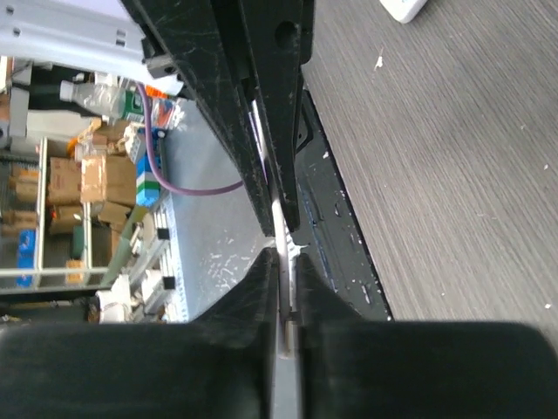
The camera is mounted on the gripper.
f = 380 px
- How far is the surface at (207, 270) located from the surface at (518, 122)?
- 54.4 cm.
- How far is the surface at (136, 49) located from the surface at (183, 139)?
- 43.2 cm.
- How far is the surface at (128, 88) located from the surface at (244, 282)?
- 80.9 cm.
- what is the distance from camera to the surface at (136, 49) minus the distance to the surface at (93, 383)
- 36.4 cm.
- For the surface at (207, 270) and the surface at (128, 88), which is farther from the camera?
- The surface at (128, 88).
